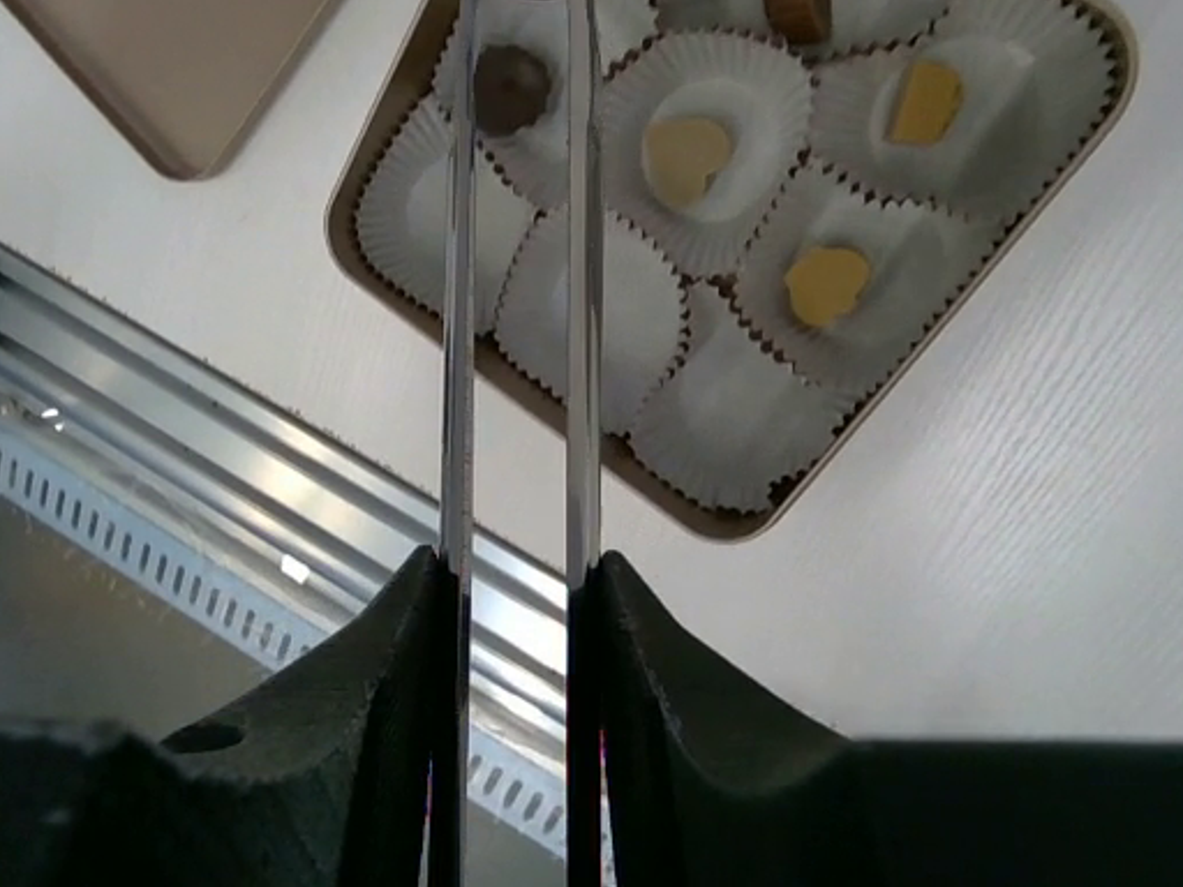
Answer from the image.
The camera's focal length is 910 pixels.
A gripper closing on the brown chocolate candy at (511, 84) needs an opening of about 1.0 inches.
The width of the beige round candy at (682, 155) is 1.1 inches.
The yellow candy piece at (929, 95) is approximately 0.7 inches in width.
